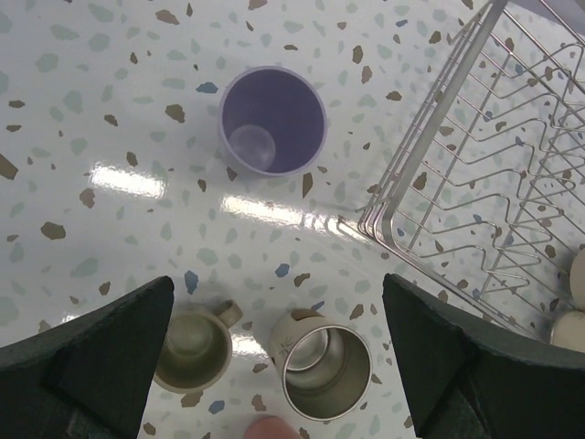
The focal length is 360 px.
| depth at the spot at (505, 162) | 44.3 centimeters |
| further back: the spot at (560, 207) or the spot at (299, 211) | the spot at (560, 207) |
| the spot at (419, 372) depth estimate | 10.8 centimeters |
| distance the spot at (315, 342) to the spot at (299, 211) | 13.7 centimeters |
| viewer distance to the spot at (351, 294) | 38.3 centimeters |
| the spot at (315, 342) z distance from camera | 37.0 centimeters |
